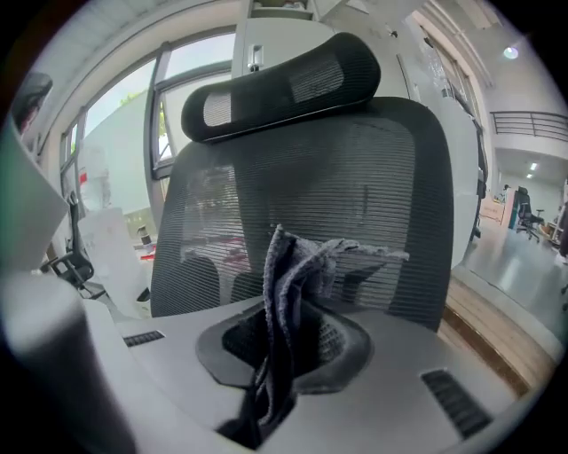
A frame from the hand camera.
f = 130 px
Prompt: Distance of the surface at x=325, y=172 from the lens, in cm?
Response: 16.1

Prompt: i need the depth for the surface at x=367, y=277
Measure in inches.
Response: 4.9

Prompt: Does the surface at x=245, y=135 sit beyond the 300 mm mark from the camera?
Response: no

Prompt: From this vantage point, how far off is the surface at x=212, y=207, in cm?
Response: 20.6

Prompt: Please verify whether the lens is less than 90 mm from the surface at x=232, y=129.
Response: no

